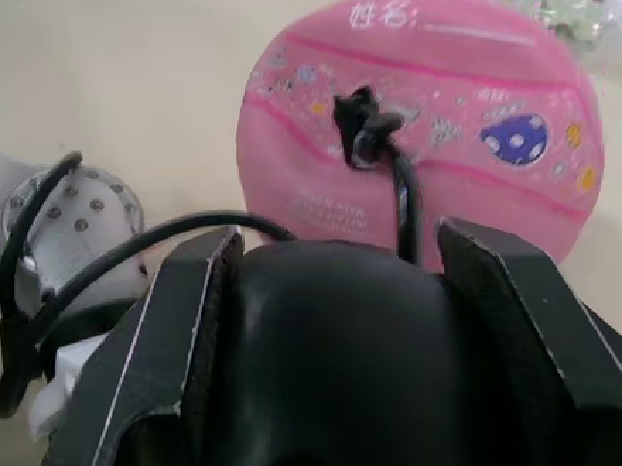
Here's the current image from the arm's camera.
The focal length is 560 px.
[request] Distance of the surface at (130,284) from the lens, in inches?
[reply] approx. 9.0 in
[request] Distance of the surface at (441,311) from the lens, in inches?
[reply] approx. 3.0 in
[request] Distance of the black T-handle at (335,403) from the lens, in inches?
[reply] approx. 2.6 in
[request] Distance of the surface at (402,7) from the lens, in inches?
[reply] approx. 9.8 in
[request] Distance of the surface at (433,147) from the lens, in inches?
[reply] approx. 8.6 in
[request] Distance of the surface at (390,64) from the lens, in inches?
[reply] approx. 9.7 in
